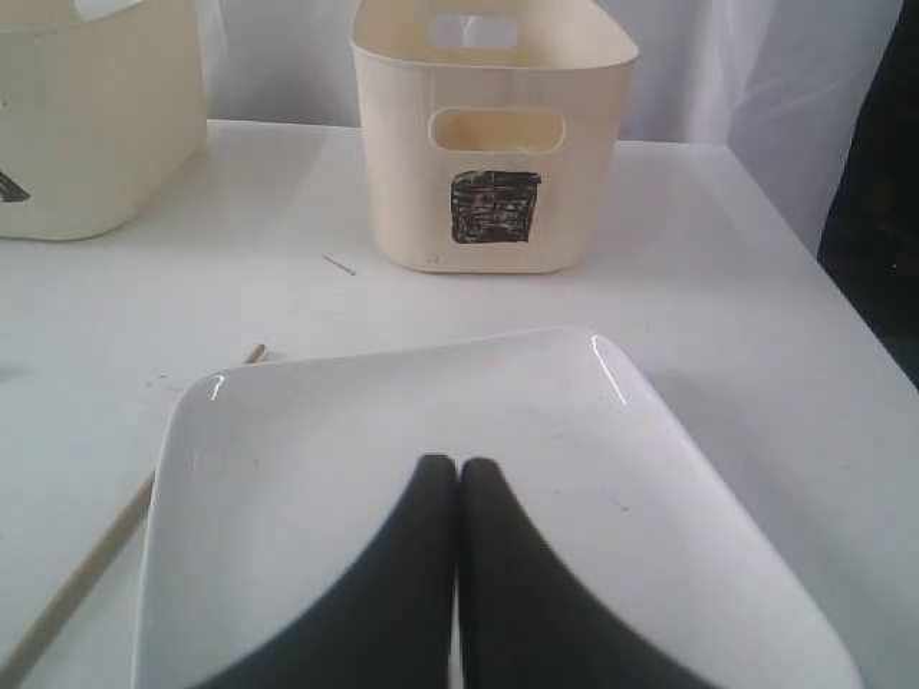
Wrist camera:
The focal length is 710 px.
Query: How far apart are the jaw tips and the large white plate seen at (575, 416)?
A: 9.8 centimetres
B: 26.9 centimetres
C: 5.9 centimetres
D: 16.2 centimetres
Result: B
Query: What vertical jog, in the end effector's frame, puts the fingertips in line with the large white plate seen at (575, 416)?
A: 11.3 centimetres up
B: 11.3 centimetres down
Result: B
